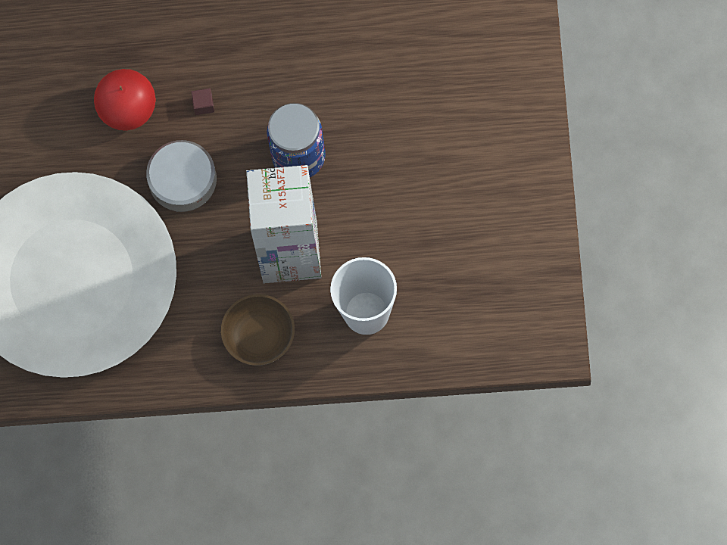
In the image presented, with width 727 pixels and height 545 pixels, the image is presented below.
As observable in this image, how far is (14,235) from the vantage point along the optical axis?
3.563 metres

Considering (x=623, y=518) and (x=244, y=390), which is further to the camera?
(x=623, y=518)

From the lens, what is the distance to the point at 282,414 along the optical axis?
4412 mm

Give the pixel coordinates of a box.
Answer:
(284,223)

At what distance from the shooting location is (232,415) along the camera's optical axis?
441.4 cm

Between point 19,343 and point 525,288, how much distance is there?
62.5cm

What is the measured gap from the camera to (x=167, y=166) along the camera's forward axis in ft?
11.663

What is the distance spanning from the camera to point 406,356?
138.07 inches

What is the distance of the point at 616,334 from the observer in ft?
14.534

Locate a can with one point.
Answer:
(181, 175)

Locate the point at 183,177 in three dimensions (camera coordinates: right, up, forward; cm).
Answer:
(-22.2, 11.8, 355.0)

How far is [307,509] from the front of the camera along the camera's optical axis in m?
4.365

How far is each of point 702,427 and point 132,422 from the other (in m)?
0.874

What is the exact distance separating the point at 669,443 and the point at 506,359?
935 millimetres

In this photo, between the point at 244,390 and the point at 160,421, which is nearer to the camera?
the point at 244,390

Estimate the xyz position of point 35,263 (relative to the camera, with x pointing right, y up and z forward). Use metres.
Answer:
(-0.407, 0.012, 3.556)

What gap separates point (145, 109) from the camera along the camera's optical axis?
356.0 cm

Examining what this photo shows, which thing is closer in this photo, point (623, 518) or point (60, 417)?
point (60, 417)

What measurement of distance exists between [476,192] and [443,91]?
141 mm
